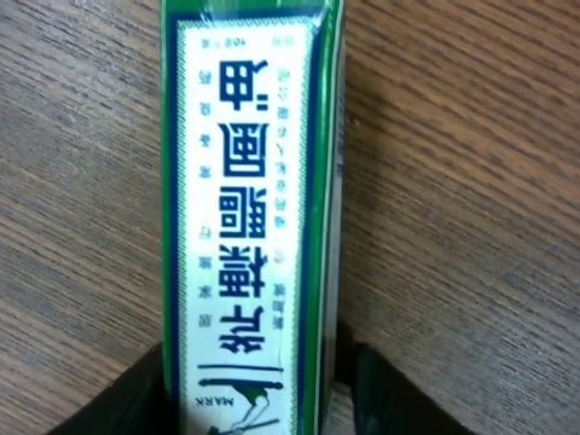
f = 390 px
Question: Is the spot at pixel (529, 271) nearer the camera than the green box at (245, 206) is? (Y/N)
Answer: N.

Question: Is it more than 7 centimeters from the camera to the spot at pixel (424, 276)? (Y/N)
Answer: Y.

